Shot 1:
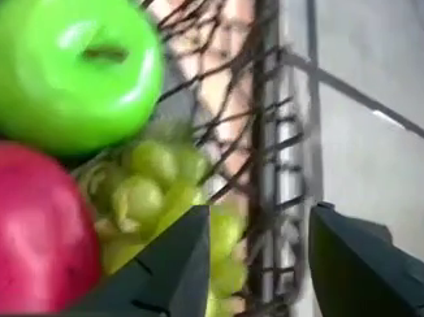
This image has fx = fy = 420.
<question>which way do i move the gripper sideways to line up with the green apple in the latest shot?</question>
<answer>left</answer>
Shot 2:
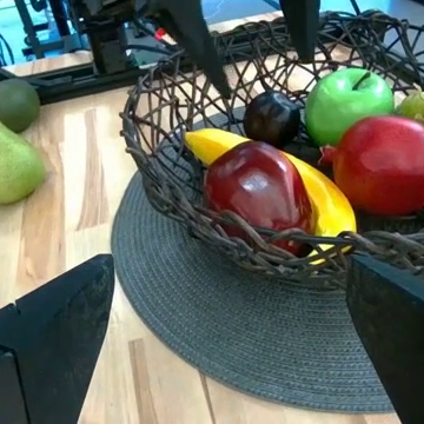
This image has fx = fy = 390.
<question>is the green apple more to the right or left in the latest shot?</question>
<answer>right</answer>
